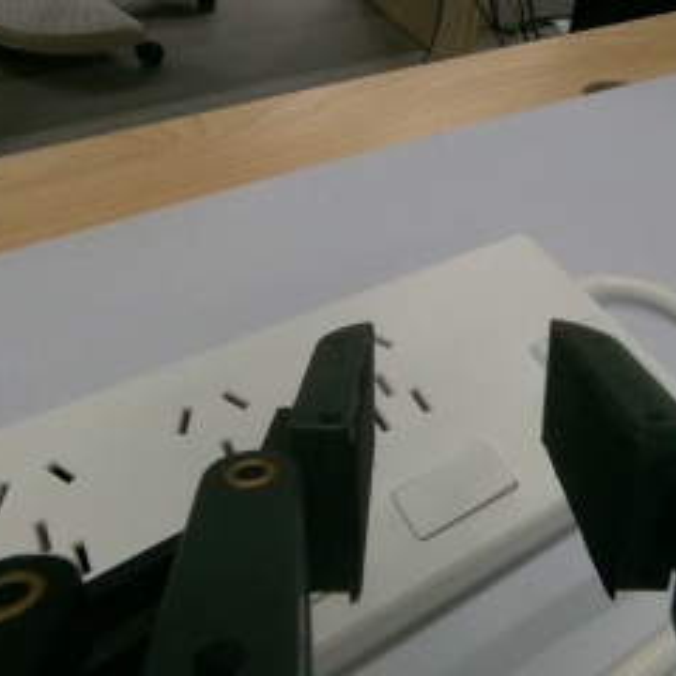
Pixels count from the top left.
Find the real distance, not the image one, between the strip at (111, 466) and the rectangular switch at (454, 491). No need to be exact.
Roughly 8cm.

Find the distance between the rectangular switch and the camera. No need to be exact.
It's roughly 15cm from the lens.

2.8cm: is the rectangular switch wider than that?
No

